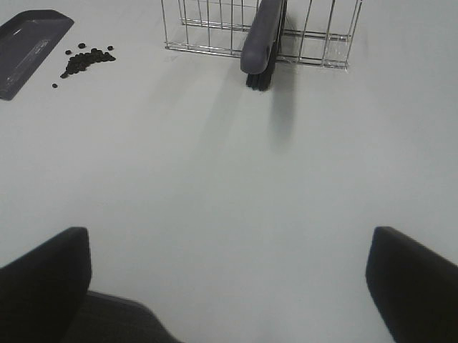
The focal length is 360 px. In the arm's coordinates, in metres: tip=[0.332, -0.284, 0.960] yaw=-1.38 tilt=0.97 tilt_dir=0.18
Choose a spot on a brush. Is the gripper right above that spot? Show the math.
Brush: at (261, 39)
Spot straight below the gripper: below the image
Error right in the image ≈ 0.041 m
Error up in the image ≈ 0.271 m
Image right, in the arm's axes = (cos(yaw), sin(yaw)) = (cos(-1.38), sin(-1.38)) = (0.190, -0.982)
Image up, in the arm's axes = (-sin(yaw), cos(yaw)) = (0.982, 0.190)
Move = error right · image right + error up · image up = 0.041 · (0.190, -0.982) + 0.271 · (0.982, 0.190) = (0.274, 0.011) m
New position = tip + move = (0.332, -0.284) + (0.274, 0.011) = (0.606, -0.273) m
Distance to move = √(0.274² + 0.011²) = 0.274 m
Lined up (within 0.02 m)? 0.274 ≥ 0.02, so no
